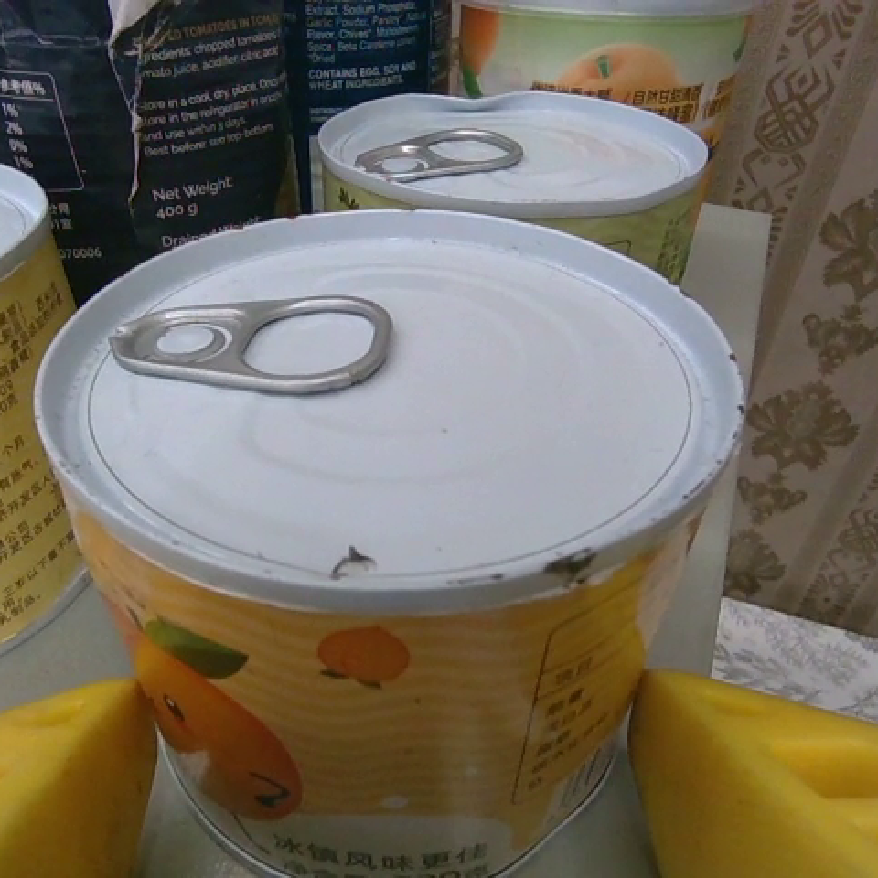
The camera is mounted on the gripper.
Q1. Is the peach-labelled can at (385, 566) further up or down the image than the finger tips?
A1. up

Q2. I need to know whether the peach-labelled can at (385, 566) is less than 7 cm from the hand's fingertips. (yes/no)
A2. yes

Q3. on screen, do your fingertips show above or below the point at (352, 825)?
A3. above

